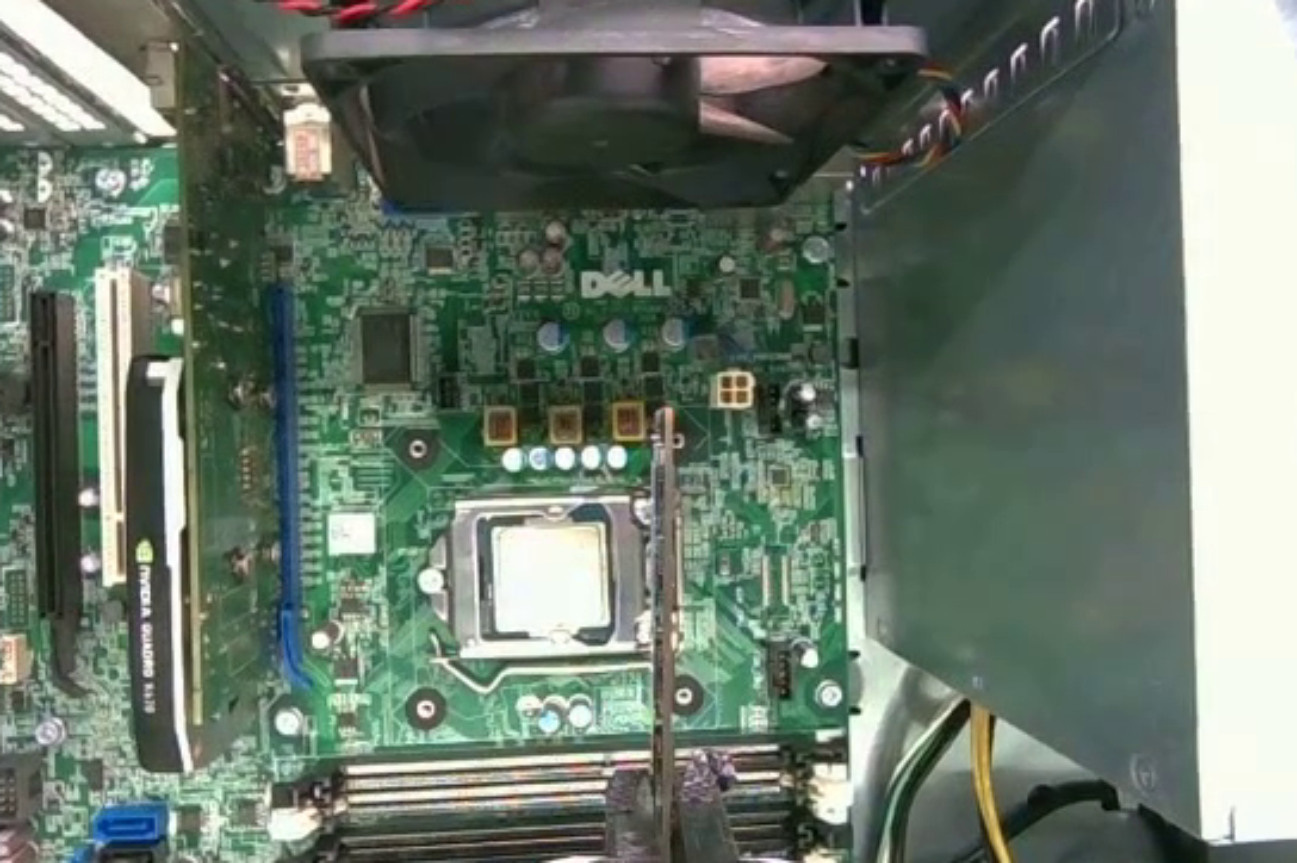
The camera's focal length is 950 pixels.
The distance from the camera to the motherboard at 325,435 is 27 cm.
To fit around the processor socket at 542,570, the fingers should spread 6 cm.
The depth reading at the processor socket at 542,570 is 27 cm.
